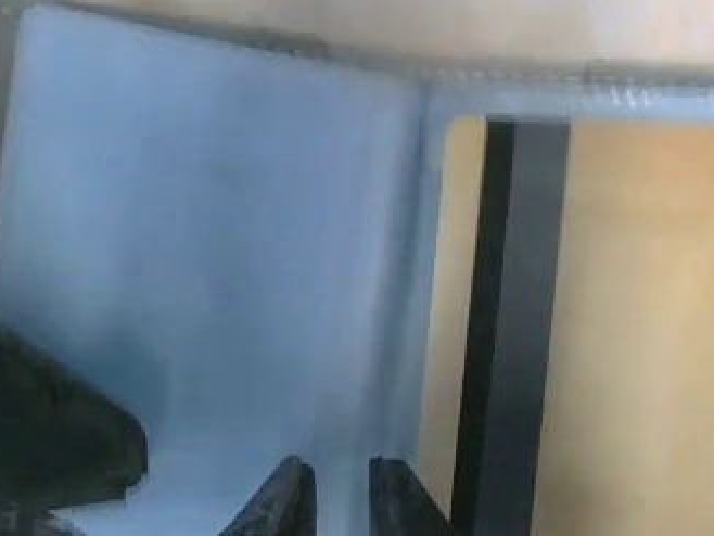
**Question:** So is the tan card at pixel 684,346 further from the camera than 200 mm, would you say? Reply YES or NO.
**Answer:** NO

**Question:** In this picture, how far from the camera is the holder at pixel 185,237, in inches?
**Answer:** Looks like 5.7 in.

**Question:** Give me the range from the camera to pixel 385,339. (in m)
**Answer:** That's 0.150 m.

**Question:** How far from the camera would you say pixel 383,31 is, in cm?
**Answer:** I'd estimate 16.3 cm.

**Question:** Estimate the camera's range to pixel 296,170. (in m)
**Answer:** The camera is 0.148 m from pixel 296,170.

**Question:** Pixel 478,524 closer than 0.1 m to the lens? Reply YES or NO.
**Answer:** NO

